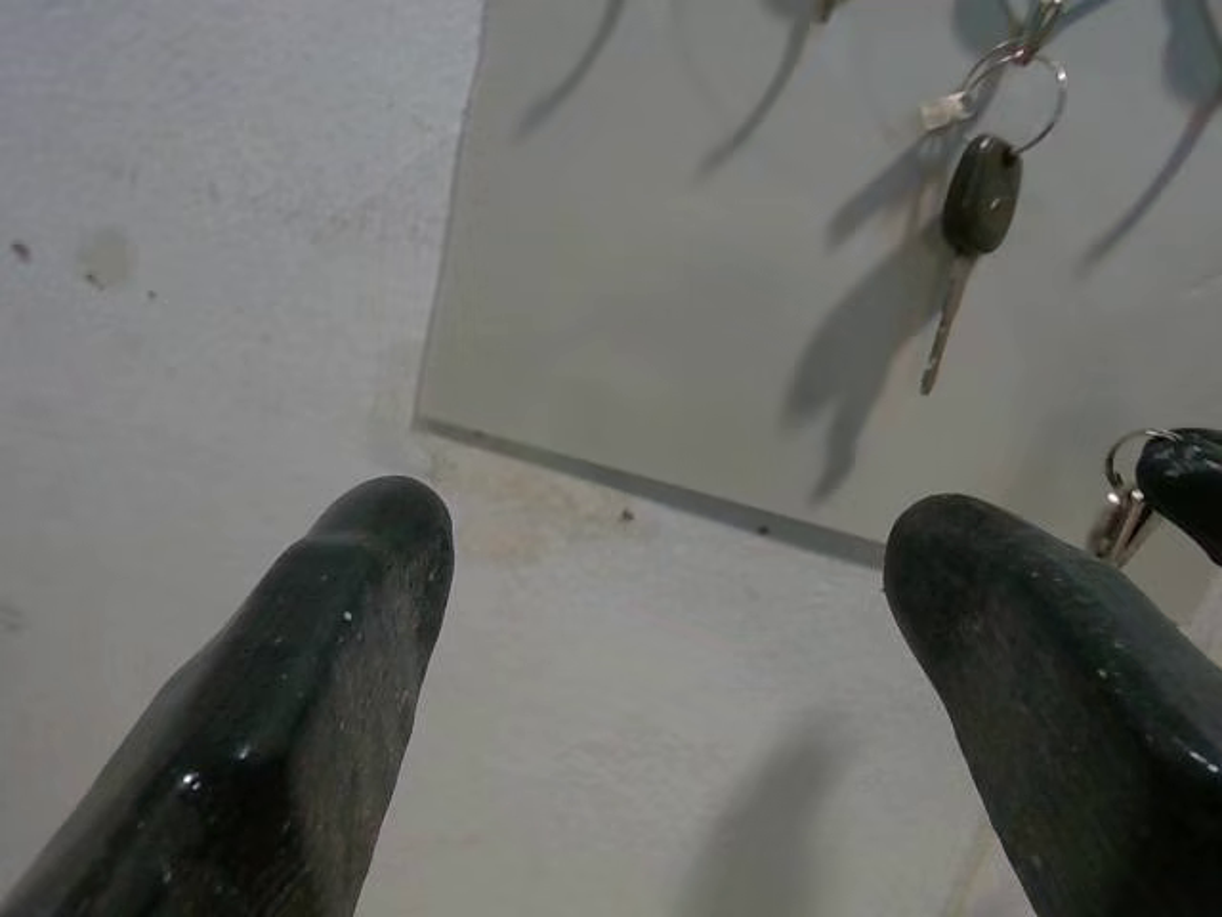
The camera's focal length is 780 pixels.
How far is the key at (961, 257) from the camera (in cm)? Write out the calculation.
True size ≈ 7.8 cm
Edges: (920, 383), (1001, 140)
Size in the image = √((1001 − 920)² + (383 − 140)²) = 256 px
Distance = focal length × true size / size in the image = 780 × 7.8 / 256 = 23.8 cm
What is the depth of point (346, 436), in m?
0.315
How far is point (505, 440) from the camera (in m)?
0.303
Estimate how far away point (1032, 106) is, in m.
0.239
